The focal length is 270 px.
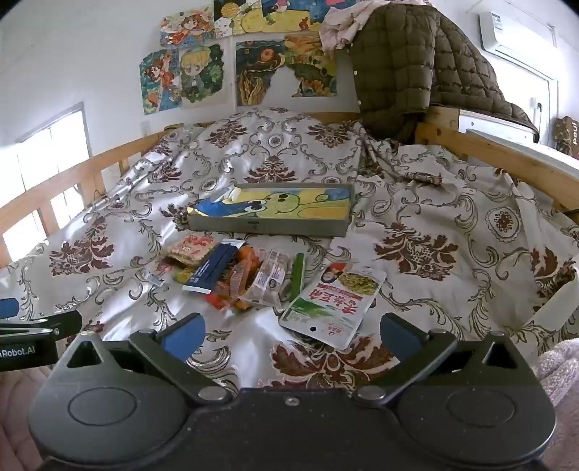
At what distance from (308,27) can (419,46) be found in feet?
2.228

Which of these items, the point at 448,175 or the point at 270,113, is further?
the point at 270,113

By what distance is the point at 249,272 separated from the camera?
402 mm

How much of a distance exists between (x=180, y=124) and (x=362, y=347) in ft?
4.635

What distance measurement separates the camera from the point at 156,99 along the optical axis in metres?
1.208

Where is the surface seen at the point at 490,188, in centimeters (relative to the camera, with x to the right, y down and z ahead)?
(40.2, -12.4, 43.3)

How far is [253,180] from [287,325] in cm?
59.7

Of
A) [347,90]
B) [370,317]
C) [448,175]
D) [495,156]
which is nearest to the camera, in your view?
[370,317]

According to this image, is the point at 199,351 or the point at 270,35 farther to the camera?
the point at 270,35

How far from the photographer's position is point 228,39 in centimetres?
106.8

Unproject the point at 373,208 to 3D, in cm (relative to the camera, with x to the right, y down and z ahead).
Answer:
(18.8, -9.6, 61.1)

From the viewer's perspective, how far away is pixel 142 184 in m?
0.699

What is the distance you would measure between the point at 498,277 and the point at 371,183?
413mm

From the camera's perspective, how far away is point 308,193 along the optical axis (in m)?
0.727

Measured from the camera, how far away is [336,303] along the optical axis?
345 millimetres

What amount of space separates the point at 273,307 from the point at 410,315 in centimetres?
18.1

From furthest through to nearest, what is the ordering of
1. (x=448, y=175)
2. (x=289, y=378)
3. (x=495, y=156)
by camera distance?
(x=448, y=175)
(x=495, y=156)
(x=289, y=378)

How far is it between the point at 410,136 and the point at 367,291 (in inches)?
30.54

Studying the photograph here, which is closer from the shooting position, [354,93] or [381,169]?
[381,169]

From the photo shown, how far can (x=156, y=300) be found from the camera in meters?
0.349

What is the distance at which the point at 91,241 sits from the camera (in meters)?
0.446

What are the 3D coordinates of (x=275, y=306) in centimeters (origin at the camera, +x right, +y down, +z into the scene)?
(-2.3, 7.6, 35.8)

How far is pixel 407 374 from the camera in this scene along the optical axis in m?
0.059
